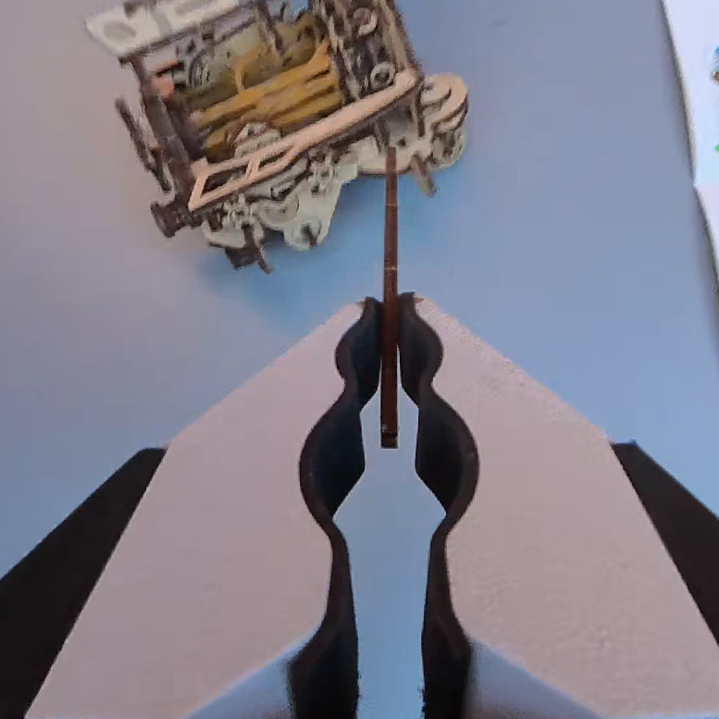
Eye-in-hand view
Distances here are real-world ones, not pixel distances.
Calculate the distance from the spot at column 596, row 629 to the spot at column 21, row 401. Answer in a sentence.
The vector from the spot at column 596, row 629 to the spot at column 21, row 401 has a length of 250 mm.
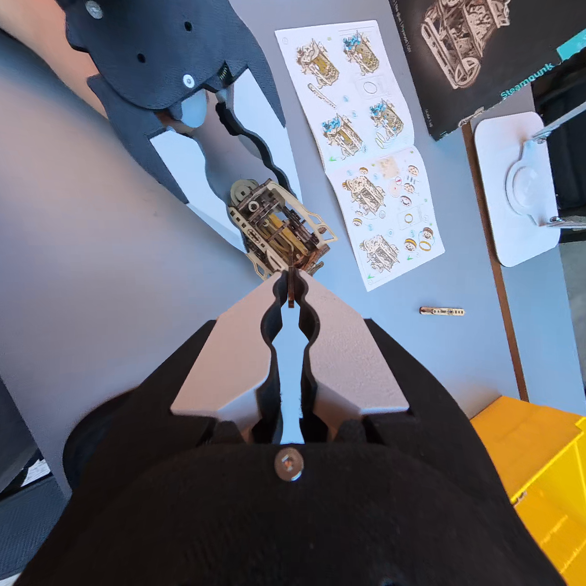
Calculate the distance from the spot at column 30, row 388 to the spot at column 351, row 61. Answer in a sentence.
The vector from the spot at column 30, row 388 to the spot at column 351, row 61 has a length of 469 mm.
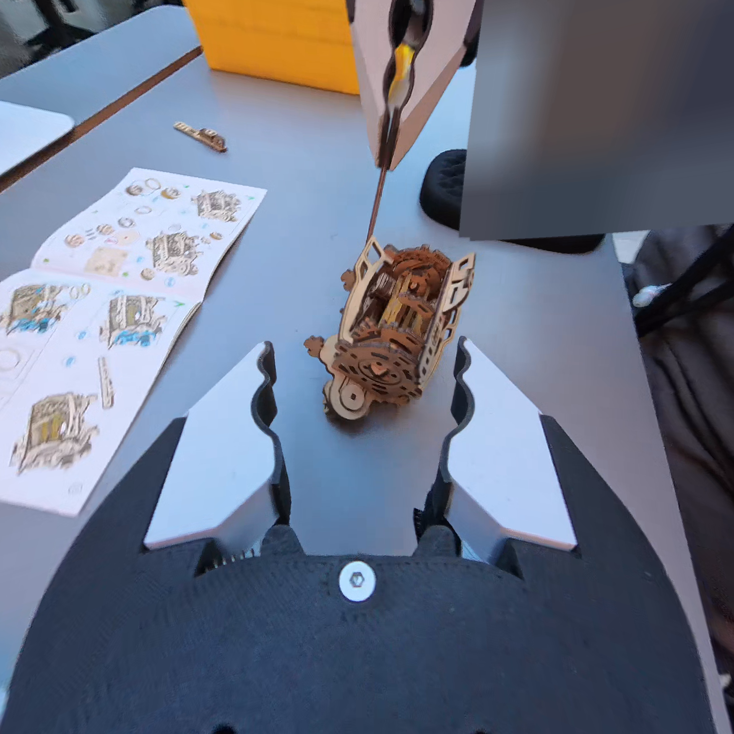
Calculate the distance from the spot at column 481, row 497 to the spot at column 78, row 407. Answer in a sentence.
The vector from the spot at column 481, row 497 to the spot at column 78, row 407 has a length of 240 mm.
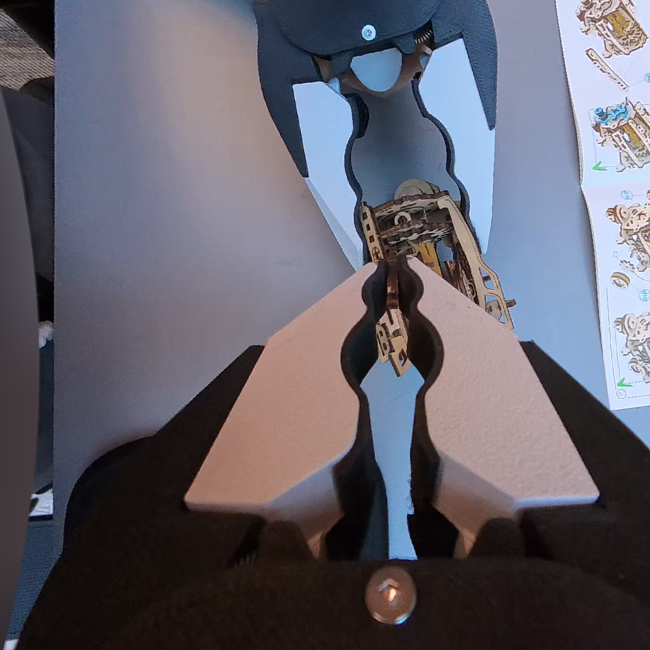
Calculate the distance from the spot at column 56, row 477 to the spot at column 37, row 90. Answer in a sentence.
The vector from the spot at column 56, row 477 to the spot at column 37, row 90 has a length of 349 mm.
